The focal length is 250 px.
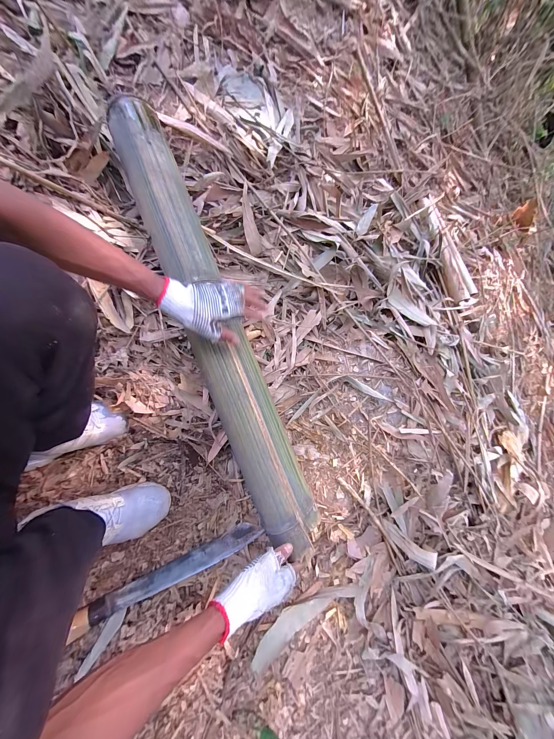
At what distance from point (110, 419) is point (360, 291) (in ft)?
2.256

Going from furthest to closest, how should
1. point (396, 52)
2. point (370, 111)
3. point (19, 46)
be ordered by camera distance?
point (396, 52)
point (370, 111)
point (19, 46)

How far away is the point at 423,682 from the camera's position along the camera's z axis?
1.727 feet

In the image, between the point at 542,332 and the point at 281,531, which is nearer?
the point at 281,531

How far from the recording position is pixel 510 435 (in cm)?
75.7

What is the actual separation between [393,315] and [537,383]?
0.893 m

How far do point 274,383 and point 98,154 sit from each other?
0.652 m

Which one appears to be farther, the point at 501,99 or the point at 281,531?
the point at 501,99

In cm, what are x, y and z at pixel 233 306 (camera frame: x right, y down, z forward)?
(-7.7, -11.2, 44.2)

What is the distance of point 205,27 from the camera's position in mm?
712

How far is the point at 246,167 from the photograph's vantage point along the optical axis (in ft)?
2.294

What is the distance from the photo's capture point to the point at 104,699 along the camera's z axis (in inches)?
10.04

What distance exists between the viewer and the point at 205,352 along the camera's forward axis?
490 millimetres

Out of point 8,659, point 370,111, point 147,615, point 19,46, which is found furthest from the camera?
point 370,111

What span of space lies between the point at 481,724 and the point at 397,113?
5.732 feet

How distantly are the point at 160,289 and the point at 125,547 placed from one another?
0.507 metres

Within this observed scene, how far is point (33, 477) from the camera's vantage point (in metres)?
0.478

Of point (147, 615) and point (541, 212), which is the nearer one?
point (147, 615)

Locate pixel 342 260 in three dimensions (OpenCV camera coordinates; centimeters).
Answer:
(18.4, -30.7, 70.3)

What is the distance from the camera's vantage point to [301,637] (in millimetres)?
516

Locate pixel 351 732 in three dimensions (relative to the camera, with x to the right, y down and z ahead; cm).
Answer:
(14.6, 71.4, 49.1)

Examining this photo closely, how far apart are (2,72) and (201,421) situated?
81.7 cm

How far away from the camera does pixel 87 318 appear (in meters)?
0.243
